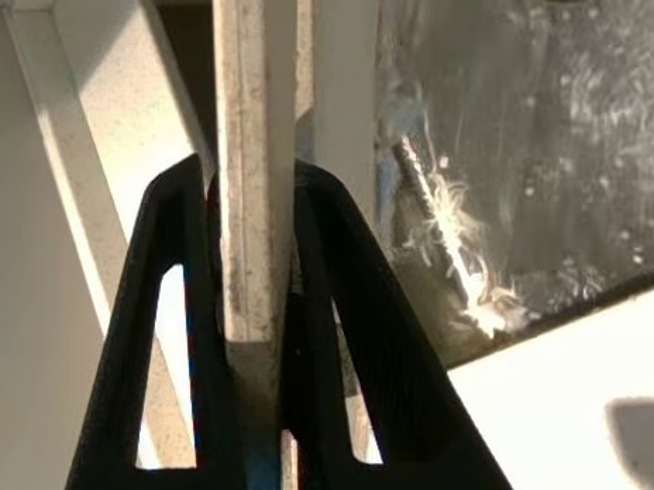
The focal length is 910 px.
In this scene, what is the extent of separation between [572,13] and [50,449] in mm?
574

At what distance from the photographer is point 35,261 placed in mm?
851

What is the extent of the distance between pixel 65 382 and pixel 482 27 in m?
0.495

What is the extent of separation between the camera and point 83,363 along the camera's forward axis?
0.833 metres

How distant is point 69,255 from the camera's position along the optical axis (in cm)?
87.4

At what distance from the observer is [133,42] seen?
2.674ft

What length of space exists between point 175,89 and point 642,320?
443 mm

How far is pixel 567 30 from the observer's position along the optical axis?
2.587ft

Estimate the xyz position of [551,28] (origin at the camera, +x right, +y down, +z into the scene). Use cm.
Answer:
(18.1, -18.1, 80.0)

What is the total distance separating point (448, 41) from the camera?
2.850 feet

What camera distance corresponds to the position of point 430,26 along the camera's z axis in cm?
88.2

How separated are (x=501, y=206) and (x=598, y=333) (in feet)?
1.129

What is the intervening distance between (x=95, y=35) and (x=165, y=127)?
0.157m

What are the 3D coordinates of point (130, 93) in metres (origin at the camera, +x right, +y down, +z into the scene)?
(-0.183, -0.141, 0.827)

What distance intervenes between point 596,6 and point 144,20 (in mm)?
373

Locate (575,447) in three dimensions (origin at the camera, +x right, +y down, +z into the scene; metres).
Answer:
(0.130, 0.108, 0.529)

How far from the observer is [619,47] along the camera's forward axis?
2.469 ft

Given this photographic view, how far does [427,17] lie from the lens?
88.2 centimetres
